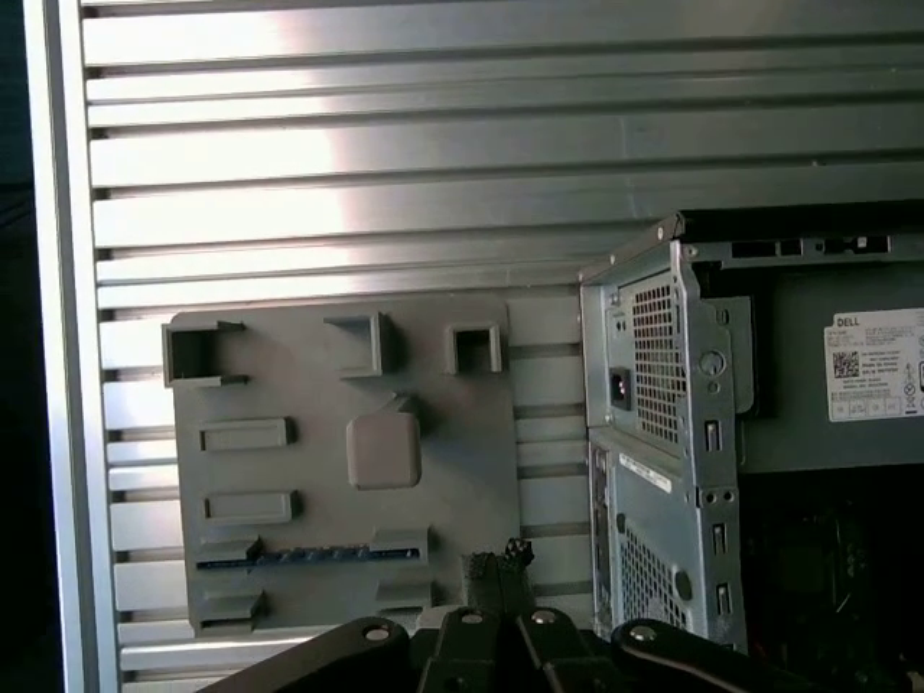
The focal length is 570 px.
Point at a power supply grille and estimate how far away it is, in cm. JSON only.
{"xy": [659, 374], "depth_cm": 28.0}
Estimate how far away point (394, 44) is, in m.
0.376
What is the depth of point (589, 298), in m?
0.369
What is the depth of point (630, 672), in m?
0.103
